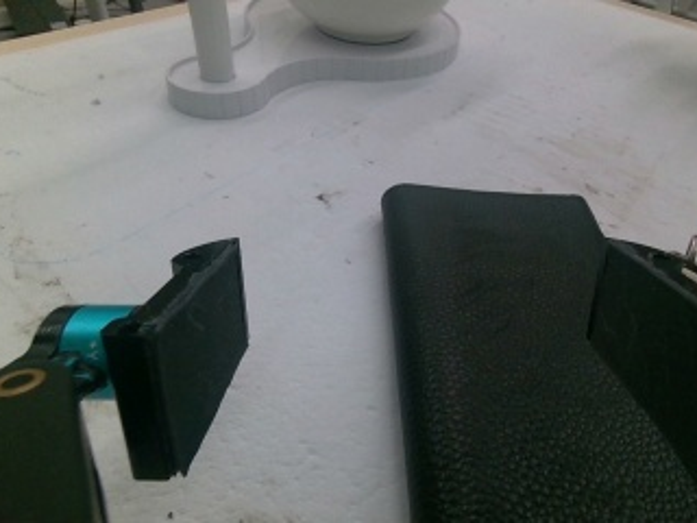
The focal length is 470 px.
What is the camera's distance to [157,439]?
72mm

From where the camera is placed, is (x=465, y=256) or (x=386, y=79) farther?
(x=386, y=79)

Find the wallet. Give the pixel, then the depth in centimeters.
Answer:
(504, 327), 15.5 centimeters

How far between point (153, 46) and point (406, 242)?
268 millimetres

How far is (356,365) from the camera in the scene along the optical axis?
15.7cm

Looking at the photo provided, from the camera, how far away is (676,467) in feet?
0.40

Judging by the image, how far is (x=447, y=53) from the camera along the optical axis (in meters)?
0.35

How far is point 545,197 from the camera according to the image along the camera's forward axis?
208mm

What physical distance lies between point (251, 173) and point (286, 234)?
49 millimetres

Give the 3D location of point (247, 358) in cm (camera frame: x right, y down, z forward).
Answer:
(-3.3, 3.2, 15.6)

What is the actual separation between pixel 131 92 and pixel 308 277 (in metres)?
0.19

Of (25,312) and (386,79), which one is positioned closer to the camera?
(25,312)

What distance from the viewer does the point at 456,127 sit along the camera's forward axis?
0.28 meters

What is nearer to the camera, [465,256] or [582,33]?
[465,256]

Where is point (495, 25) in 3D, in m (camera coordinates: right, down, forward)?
(0.143, -0.229, 0.447)

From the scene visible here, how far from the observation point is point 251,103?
0.904 feet

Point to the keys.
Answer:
(695, 251)

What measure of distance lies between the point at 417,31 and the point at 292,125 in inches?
6.41

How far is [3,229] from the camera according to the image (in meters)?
0.19
